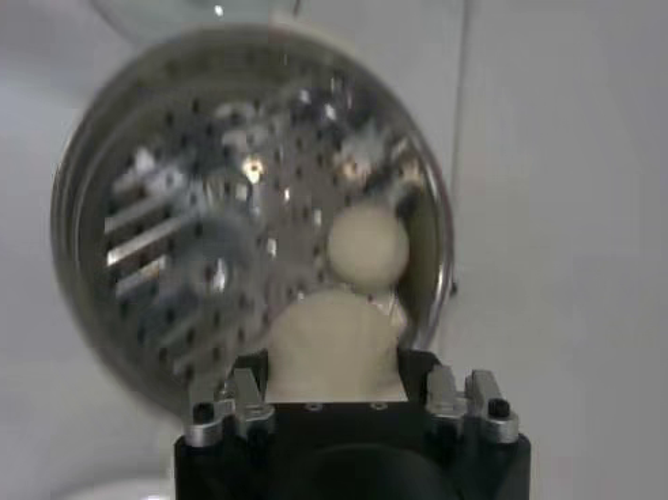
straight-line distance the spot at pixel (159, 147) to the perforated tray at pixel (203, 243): 8.4 cm
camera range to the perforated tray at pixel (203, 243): 36.3 cm
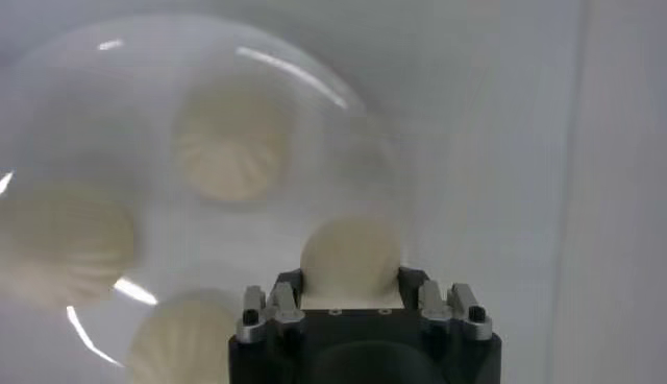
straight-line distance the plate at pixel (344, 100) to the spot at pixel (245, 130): 8.0 cm
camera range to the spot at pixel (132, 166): 23.8 cm
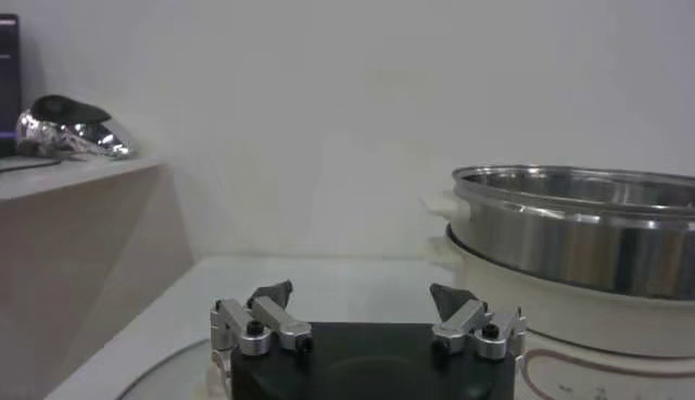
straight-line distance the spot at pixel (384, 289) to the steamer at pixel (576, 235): 36.0 cm
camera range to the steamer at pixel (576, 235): 29.7 cm
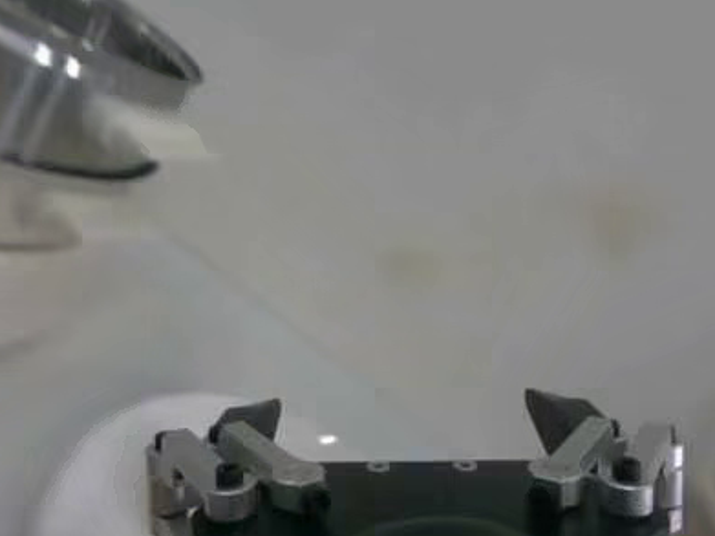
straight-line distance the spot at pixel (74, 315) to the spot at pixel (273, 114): 31.6 cm
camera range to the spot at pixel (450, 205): 63.6 cm
